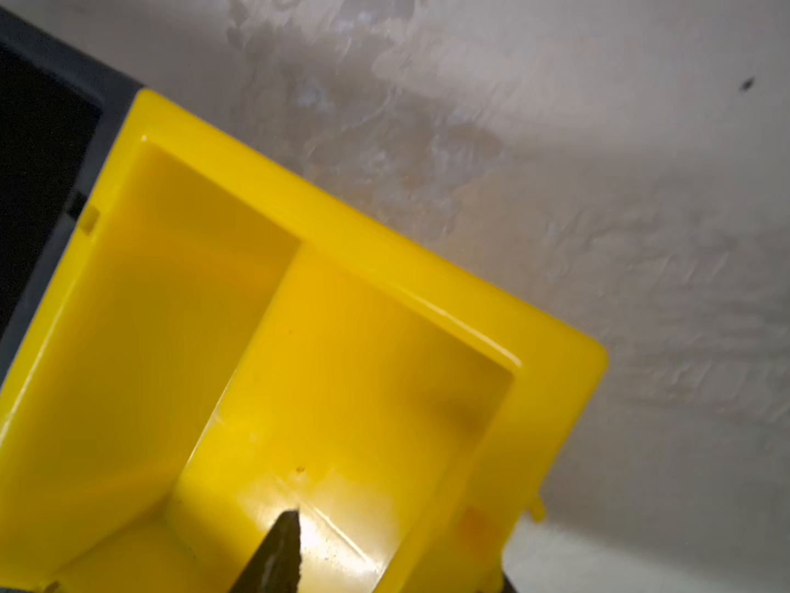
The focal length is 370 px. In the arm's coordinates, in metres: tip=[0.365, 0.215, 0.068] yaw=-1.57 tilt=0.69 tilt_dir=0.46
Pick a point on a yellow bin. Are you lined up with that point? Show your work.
Yellow bin: at (250, 319)
Going straight down, the gripper lands at: (413, 486)
Error right in the picture ≈ -0.066 m
Error up in the picture ≈ 0.061 m
Picture right, in the arm's axes = (cos(yaw), sin(yaw)) = (cos(-1.57), sin(-1.57)) = (0.001, -1.000)
Picture up, in the arm's axes = (-sin(yaw), cos(yaw)) = (1.000, 0.001)
Move = error right * picture right + error up * picture up = -0.066 * (0.001, -1.000) + 0.061 * (1.000, 0.001) = (0.061, 0.066) m
Goal = tip + move = (0.365, 0.215) + (0.061, 0.066) = (0.426, 0.281) m
Distance to move = sqrt(0.061^2 + 0.066^2) = 0.090 m
Lined up (within 0.02 m)? 0.090 >= 0.02, so no
